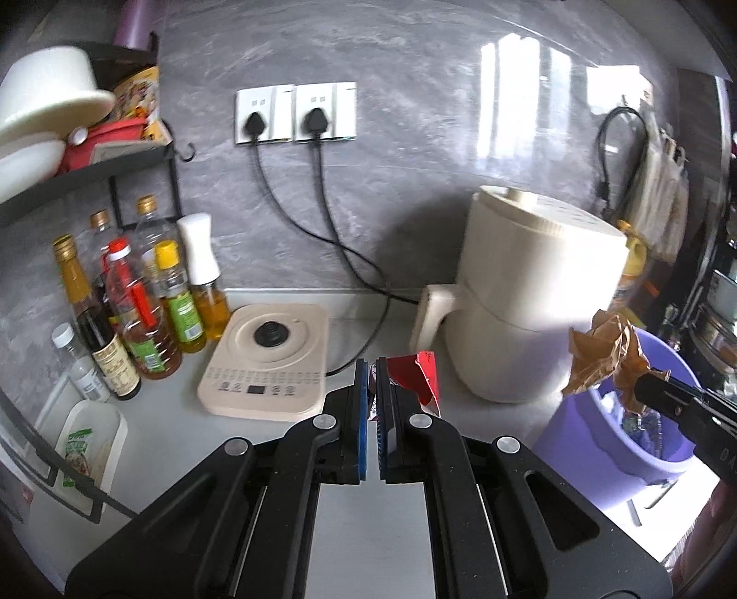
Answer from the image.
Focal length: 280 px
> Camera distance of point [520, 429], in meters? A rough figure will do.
Roughly 0.31 meters.
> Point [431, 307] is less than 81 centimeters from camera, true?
Yes
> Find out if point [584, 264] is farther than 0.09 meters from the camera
Yes
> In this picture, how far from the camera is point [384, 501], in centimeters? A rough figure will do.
I'd estimate 24 centimeters.
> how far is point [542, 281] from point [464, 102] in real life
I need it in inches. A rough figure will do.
Approximately 12 inches.
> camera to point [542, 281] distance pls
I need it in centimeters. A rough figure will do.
The depth is 25 centimeters.
